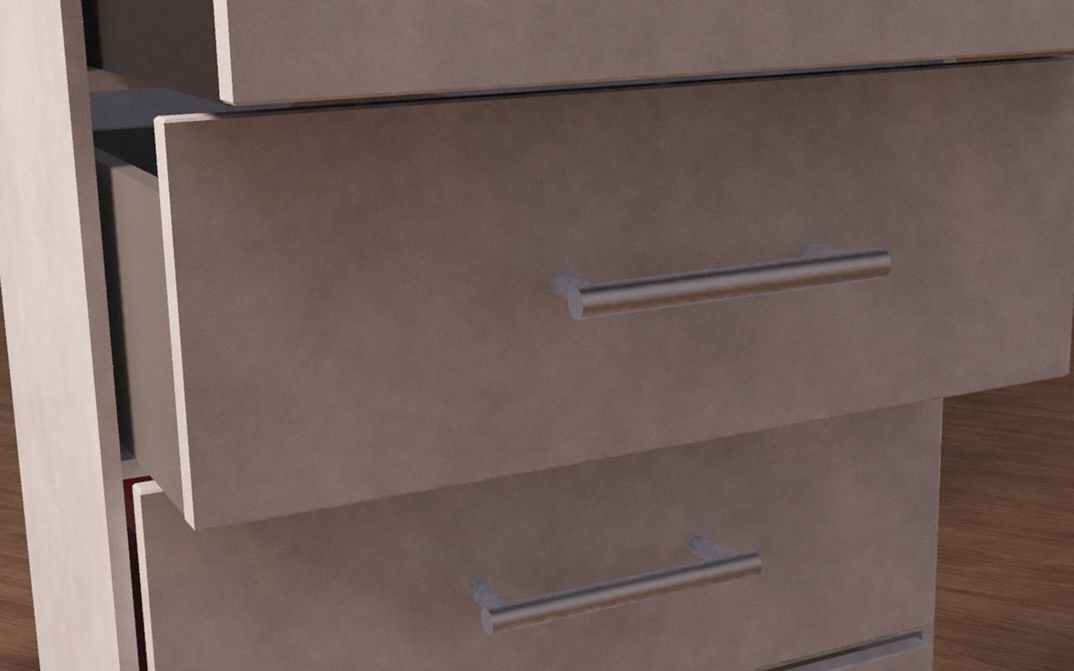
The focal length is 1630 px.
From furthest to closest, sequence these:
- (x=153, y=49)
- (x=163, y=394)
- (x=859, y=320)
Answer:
(x=859, y=320) > (x=163, y=394) > (x=153, y=49)

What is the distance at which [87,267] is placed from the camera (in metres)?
0.58

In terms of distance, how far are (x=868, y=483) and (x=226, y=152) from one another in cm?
37.1

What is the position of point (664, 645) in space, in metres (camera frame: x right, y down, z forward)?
(0.056, 0.136, 0.715)

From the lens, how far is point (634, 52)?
0.47 meters

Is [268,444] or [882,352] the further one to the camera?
[882,352]

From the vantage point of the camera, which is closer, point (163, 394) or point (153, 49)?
point (153, 49)

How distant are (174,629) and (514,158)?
0.22 m

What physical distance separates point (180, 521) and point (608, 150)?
8.23 inches

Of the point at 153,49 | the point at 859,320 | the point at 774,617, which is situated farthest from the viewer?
the point at 774,617

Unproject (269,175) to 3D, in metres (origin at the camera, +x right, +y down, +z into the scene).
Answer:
(-0.084, -0.050, 0.510)

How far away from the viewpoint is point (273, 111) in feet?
1.67

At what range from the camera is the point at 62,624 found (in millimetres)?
734

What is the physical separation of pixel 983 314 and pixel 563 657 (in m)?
0.23

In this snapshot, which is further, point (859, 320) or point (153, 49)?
point (859, 320)

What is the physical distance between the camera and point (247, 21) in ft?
1.38

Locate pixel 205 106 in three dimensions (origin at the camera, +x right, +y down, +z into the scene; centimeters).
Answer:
(-16.3, -11.3, 80.0)

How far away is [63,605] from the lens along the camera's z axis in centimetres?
72.5

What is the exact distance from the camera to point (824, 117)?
0.60 m

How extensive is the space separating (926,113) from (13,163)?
378mm

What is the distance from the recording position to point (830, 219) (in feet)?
2.00

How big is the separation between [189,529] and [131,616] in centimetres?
4.2

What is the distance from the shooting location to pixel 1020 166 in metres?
0.65
